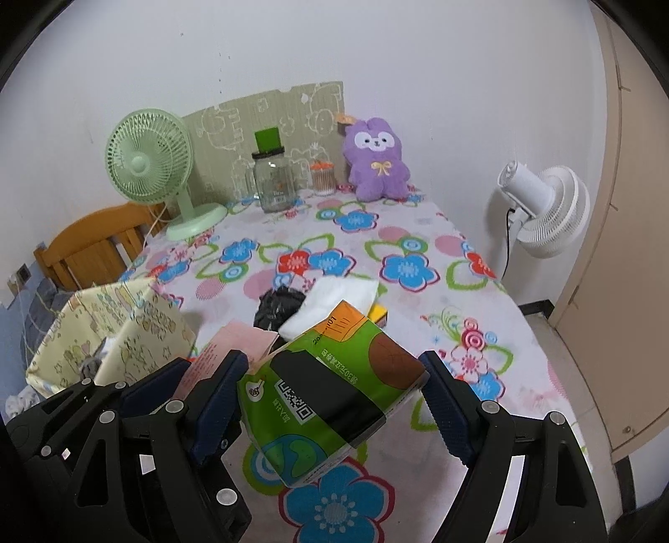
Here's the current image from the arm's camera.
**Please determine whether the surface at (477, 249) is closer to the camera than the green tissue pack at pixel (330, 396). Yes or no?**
no

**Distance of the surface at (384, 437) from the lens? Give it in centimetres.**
18.0 cm

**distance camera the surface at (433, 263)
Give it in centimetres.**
34.4 cm

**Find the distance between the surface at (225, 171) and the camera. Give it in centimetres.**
60.8 cm

